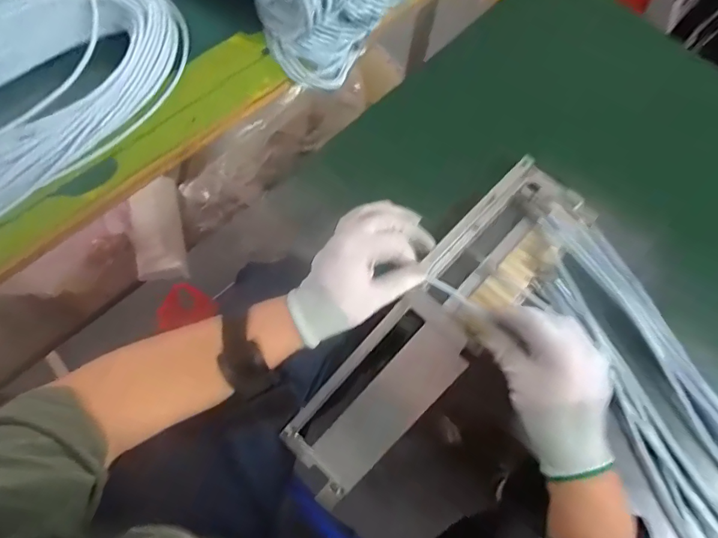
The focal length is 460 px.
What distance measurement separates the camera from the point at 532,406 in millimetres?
350

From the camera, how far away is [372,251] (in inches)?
14.85

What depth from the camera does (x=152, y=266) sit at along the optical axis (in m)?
0.768

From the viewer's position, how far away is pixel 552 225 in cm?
46.6

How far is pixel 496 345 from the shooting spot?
381 mm

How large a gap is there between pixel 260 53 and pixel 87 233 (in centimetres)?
45.4

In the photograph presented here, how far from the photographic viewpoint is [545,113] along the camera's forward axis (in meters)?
0.634

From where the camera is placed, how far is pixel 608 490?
0.337m

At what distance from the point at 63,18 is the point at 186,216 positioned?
361 millimetres

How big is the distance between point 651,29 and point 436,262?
406 millimetres

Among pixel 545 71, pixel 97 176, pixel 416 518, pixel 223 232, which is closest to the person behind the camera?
pixel 97 176

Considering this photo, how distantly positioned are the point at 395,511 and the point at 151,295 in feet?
2.287

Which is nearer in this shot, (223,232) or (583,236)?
(583,236)

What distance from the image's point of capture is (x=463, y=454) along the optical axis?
92.1cm

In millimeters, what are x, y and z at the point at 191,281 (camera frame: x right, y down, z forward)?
(-311, 24, 852)

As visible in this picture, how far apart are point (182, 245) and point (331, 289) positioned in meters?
0.506

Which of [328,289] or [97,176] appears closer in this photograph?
[328,289]

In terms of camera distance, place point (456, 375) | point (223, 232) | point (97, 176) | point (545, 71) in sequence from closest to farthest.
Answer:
1. point (456, 375)
2. point (97, 176)
3. point (545, 71)
4. point (223, 232)

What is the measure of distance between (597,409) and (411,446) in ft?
2.351

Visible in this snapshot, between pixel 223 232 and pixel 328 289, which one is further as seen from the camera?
pixel 223 232

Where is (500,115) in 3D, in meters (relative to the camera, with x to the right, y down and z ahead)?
(0.203, -0.220, 0.657)

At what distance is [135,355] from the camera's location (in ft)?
1.291

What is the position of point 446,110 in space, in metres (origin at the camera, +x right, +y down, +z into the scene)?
(0.129, -0.233, 0.674)
